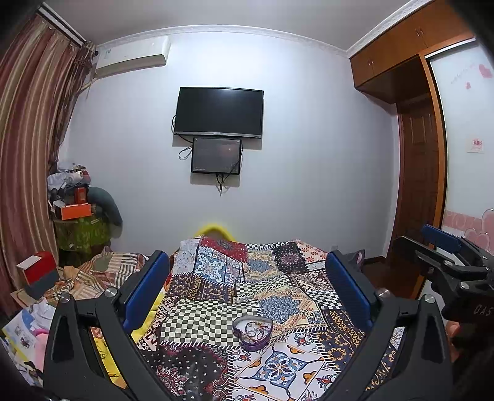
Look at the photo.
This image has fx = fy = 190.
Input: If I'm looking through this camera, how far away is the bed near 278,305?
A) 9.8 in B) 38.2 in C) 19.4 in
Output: C
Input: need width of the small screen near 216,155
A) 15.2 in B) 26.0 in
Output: A
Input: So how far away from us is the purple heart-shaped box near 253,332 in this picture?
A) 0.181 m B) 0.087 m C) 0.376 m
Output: C
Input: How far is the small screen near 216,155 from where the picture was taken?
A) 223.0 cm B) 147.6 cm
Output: B
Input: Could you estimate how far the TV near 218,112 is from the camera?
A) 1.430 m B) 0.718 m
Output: A
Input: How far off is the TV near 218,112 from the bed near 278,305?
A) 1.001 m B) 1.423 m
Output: B
